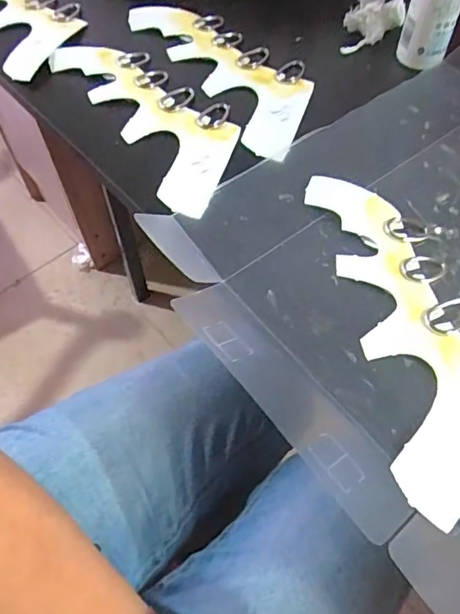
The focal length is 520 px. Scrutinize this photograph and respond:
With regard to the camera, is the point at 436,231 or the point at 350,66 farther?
the point at 350,66

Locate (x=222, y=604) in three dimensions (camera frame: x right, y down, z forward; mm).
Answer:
(-5, 204, 354)

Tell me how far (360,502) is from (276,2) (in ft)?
1.431

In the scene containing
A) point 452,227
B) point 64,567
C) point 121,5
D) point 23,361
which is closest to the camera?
point 64,567

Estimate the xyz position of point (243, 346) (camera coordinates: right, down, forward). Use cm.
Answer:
(0.7, 2.2, 29.1)

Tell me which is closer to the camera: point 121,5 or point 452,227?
point 452,227

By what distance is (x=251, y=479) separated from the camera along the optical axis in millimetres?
468

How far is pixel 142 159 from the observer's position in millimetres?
401

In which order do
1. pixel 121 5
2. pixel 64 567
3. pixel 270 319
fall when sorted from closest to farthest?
pixel 64 567, pixel 270 319, pixel 121 5

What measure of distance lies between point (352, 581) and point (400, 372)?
17.3 centimetres

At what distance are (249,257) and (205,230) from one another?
0.036m

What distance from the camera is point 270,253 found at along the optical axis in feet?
1.097

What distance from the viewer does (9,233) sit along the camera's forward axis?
51.68 inches

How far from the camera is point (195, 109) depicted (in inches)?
16.06

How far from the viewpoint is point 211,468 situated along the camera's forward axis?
446mm

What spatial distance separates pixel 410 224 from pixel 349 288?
6.7cm

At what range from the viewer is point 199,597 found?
366mm

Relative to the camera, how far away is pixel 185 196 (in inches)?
14.17

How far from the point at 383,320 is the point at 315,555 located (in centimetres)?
18.2

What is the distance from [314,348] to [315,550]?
165mm

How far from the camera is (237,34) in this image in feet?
1.491

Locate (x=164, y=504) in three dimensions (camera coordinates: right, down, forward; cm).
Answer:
(-5.3, 15.9, 41.5)

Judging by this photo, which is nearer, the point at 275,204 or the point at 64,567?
the point at 64,567
